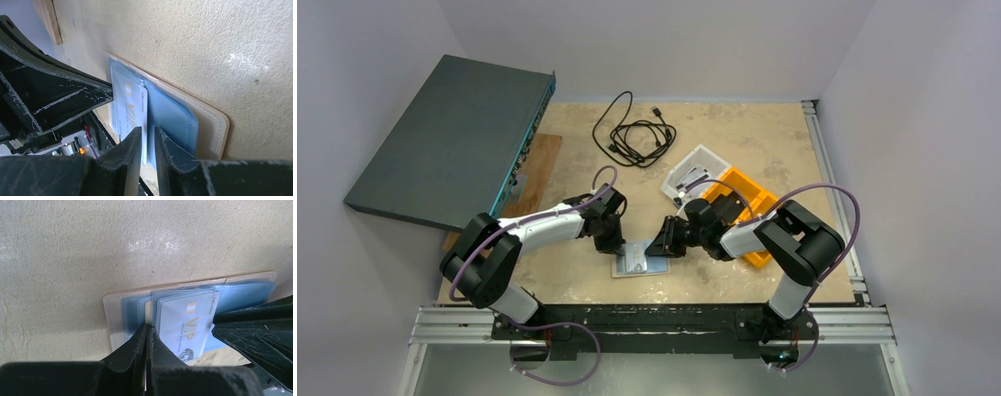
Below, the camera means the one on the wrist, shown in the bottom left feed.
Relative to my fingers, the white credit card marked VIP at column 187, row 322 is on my right.
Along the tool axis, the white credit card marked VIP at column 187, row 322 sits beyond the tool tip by 0.4 in.
